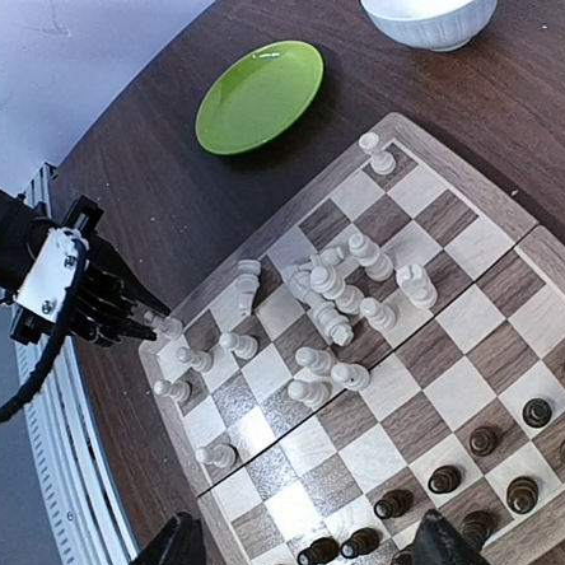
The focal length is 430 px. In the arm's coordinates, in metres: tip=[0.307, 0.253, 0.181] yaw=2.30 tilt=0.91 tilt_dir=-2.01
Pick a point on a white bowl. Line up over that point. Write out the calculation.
White bowl: pixel (440, 26)
Spot straight below the gripper: (427, 494)
Gap right in the picture ≈ 0.070 m
Gap up in the picture ≈ 0.306 m
Picture right, in the arm's axes = (cos(yaw), sin(yaw)) = (cos(2.30), sin(2.30)) = (-0.666, 0.746)
Picture up, in the arm's axes = (-sin(yaw), cos(yaw)) = (-0.746, -0.666)
Move = gap right × picture right + gap up × picture up = 0.070 × (-0.666, 0.746) + 0.306 × (-0.746, -0.666) = (-0.275, -0.152) m
New position = tip + move = (0.307, 0.253) + (-0.275, -0.152) = (0.032, 0.101) m
Distance to move = √((-0.275)² + (-0.152)²) = 0.314 m
Lined up before the move (within 0.02 m)? 0.314 ≥ 0.02, so no
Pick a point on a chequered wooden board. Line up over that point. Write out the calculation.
Chequered wooden board: pixel (458, 368)
Spot straight below the gripper: (427, 494)
Gap right in the picture ≈ 0.023 m
Gap up in the picture ≈ 0.066 m
Picture right, in the arm's axes = (cos(yaw), sin(yaw)) = (cos(2.30), sin(2.30)) = (-0.666, 0.746)
Picture up, in the arm's axes = (-sin(yaw), cos(yaw)) = (-0.746, -0.666)
Move = gap right × picture right + gap up × picture up = 0.023 × (-0.666, 0.746) + 0.066 × (-0.746, -0.666) = (-0.065, -0.027) m
New position = tip + move = (0.307, 0.253) + (-0.065, -0.027) = (0.242, 0.226) m
Distance to move = √((-0.065)² + (-0.027)²) = 0.070 m
Lined up before the move (within 0.02 m)? 0.070 ≥ 0.02, so no
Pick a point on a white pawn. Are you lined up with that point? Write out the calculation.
White pawn: pixel (200, 362)
Spot straight below the gripper: (427, 494)
Gap right in the picture ≈ -0.150 m
Gap up in the picture ≈ 0.093 m
Picture right, in the arm's axes = (cos(yaw), sin(yaw)) = (cos(2.30), sin(2.30)) = (-0.666, 0.746)
Picture up, in the arm's axes = (-sin(yaw), cos(yaw)) = (-0.746, -0.666)
Move = gap right × picture right + gap up × picture up = -0.150 × (-0.666, 0.746) + 0.093 × (-0.746, -0.666) = (0.031, -0.174) m
New position = tip + move = (0.307, 0.253) + (0.031, -0.174) = (0.338, 0.079) m
Distance to move = √(0.031² + (-0.174)²) = 0.177 m
Lined up (within 0.02 m)? 0.177 ≥ 0.02, so no
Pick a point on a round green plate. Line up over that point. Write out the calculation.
Round green plate: pixel (271, 85)
Spot straight below the gripper: (427, 494)
Gap right in the picture ≈ -0.105 m
Gap up in the picture ≈ 0.376 m
Picture right, in the arm's axes = (cos(yaw), sin(yaw)) = (cos(2.30), sin(2.30)) = (-0.666, 0.746)
Picture up, in the arm's axes = (-sin(yaw), cos(yaw)) = (-0.746, -0.666)
Move = gap right × picture right + gap up × picture up = -0.105 × (-0.666, 0.746) + 0.376 × (-0.746, -0.666) = (-0.211, -0.329) m
New position = tip + move = (0.307, 0.253) + (-0.211, -0.329) = (0.096, -0.076) m
Distance to move = √((-0.211)² + (-0.329)²) = 0.391 m
Lined up before the move (within 0.02 m)? 0.391 ≥ 0.02, so no
